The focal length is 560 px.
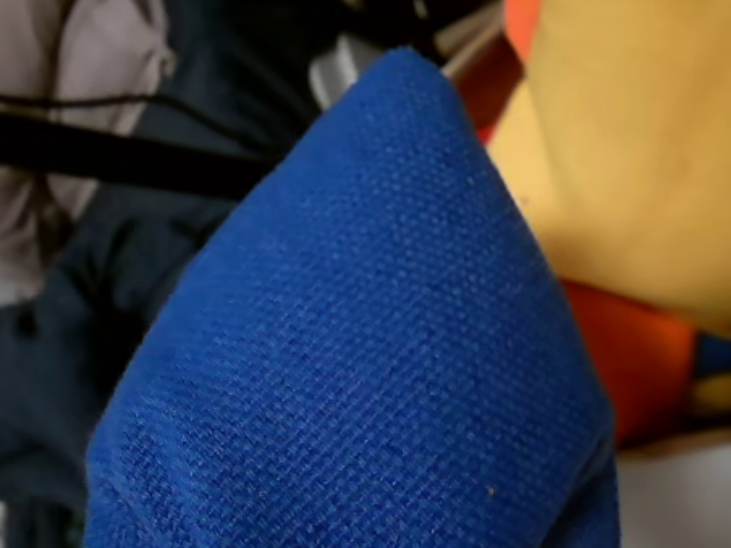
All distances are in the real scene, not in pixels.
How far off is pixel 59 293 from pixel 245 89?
32.3 cm

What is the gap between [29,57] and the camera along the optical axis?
2.549 feet

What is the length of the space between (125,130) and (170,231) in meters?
0.290

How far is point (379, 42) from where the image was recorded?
78.9 centimetres

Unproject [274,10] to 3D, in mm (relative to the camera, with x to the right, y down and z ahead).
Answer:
(-122, -352, 748)

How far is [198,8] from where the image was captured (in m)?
0.717

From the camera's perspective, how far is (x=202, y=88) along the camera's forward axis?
689mm

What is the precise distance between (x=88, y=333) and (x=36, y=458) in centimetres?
15.1

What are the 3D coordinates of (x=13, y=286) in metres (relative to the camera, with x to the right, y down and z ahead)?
(-0.661, 0.024, 1.029)

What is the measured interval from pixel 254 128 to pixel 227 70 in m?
0.089

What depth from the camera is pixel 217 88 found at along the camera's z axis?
2.227 feet

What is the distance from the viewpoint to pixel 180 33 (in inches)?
28.97

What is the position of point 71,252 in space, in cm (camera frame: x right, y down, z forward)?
(-34.8, -2.5, 65.3)

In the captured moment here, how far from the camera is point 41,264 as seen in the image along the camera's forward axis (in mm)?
978

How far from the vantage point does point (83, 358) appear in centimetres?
53.9

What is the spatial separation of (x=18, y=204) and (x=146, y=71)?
34.1cm

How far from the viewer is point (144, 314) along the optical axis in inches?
24.22
